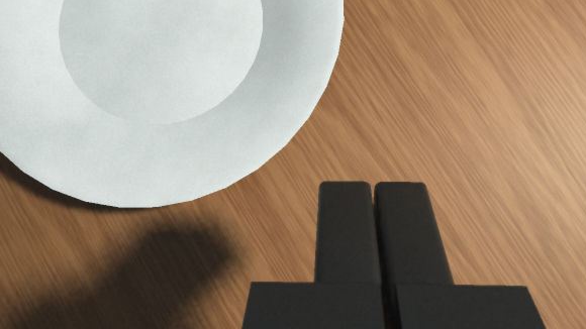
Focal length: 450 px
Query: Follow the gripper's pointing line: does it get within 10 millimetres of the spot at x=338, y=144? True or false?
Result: False
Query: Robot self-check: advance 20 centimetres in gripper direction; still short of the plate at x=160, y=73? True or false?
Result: False
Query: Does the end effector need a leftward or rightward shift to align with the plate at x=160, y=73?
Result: Left
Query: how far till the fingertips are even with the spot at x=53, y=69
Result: 9.2 centimetres
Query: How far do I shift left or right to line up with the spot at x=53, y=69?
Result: 13.4 centimetres left
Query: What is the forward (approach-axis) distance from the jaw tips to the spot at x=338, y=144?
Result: 7.6 centimetres
